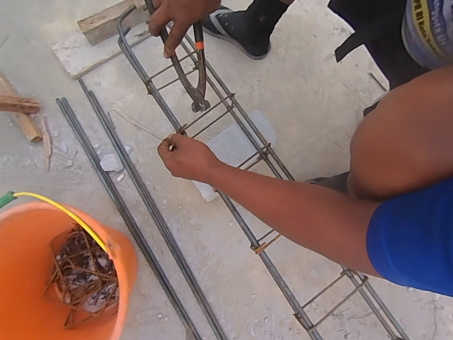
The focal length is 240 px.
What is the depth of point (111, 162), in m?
0.652
